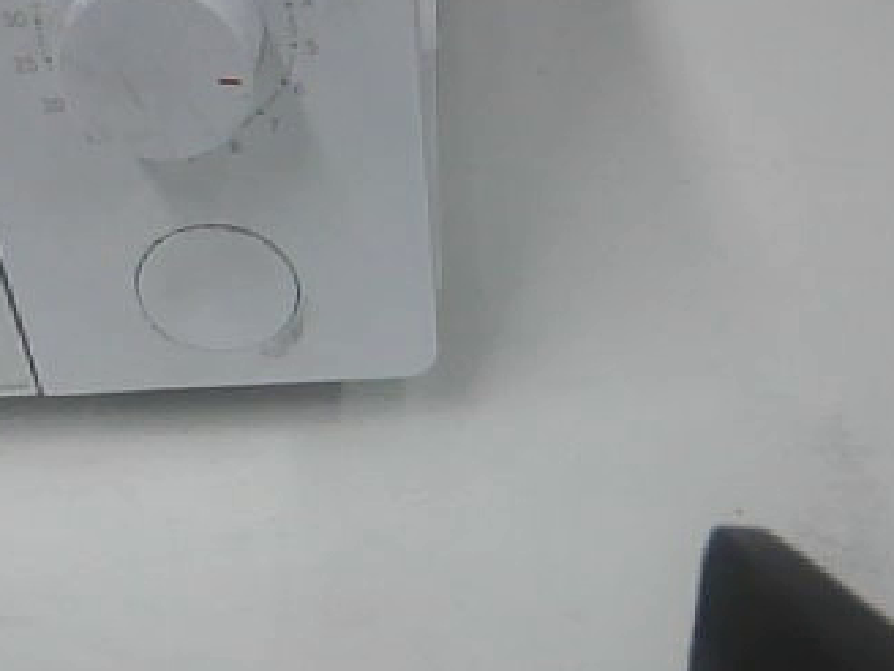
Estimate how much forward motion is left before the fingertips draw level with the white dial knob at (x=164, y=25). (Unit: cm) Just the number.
13.7
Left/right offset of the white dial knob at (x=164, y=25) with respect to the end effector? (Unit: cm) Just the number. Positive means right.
-2.5
